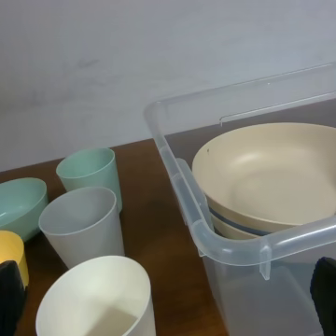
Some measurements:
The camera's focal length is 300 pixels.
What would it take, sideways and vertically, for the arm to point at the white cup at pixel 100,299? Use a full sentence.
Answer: For the TCP to aim directly at the white cup at pixel 100,299, the required in-plane correction is 0.058 m to the left and 0.133 m down.
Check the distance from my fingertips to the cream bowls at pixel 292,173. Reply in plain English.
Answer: Distance from the fingertips to the cream bowls at pixel 292,173: 0.335 m.
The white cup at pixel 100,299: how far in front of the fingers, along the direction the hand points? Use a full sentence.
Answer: The remaining forward travel before the fingers are even with the white cup at pixel 100,299 is 0.105 m.
